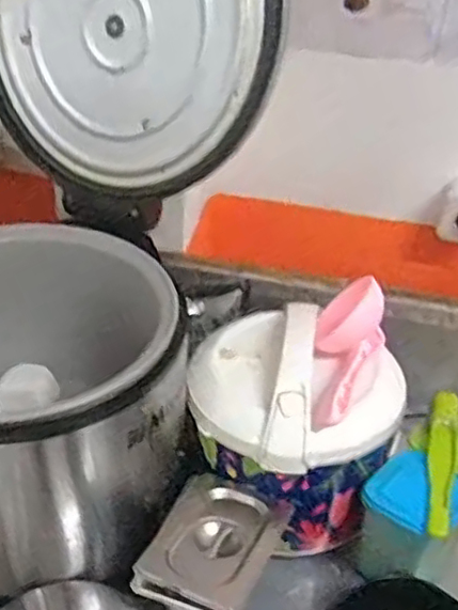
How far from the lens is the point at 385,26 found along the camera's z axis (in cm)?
110.6

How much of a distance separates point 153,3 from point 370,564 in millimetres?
691

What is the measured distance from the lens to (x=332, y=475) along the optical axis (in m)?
0.801

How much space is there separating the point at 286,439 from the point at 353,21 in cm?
63.8

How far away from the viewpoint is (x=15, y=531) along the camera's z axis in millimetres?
756

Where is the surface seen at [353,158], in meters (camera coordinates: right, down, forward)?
(0.192, -0.221, 1.259)

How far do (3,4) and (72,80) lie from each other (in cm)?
11.2

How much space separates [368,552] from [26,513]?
43.5cm

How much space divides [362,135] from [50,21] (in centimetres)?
55.2

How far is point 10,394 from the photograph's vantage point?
3.046 ft

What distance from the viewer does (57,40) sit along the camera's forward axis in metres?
0.862

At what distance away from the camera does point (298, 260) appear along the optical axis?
129.3 cm

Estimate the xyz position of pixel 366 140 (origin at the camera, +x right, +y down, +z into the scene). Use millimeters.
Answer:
(206, -242, 1228)

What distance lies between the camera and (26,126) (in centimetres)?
90.9

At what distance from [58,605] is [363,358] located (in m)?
0.460

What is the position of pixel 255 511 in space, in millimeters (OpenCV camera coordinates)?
(30, 234, 778)

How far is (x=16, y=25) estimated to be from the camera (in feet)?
2.856

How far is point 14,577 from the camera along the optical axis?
0.770m
